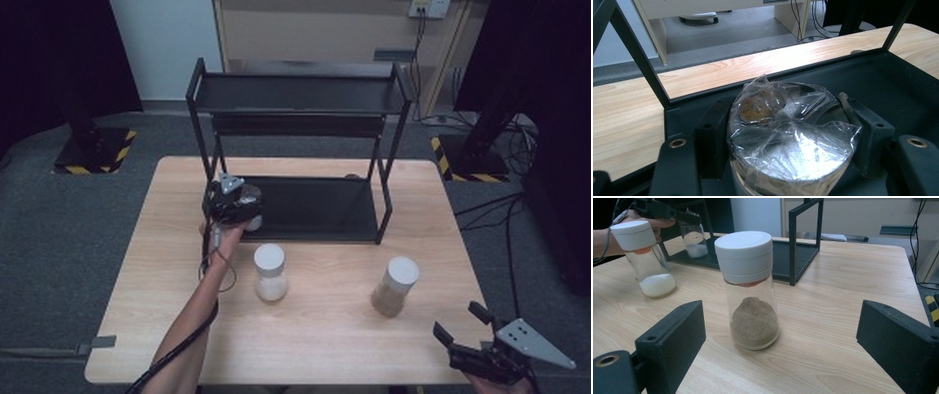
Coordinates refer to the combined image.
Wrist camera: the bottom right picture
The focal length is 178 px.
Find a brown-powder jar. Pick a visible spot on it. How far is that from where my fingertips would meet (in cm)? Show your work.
Where the fingertips would meet: at (779, 309), depth ≈ 11.2 cm
Brown-powder jar: at (750, 292), depth ≈ 19.0 cm
Forward = object depth - fingertip depth = 19.0 - 11.2 = 7.8 cm
Right of the fingertips ≈ -2.5 cm
Down from the fingertips ≈ -1.3 cm
Total distance = √(forward² + right² + down²) = √(7.8² + (-2.5)² + (-1.3)²) = 8.3 cm
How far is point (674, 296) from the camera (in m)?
0.376
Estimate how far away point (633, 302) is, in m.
0.363
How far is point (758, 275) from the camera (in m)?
0.178
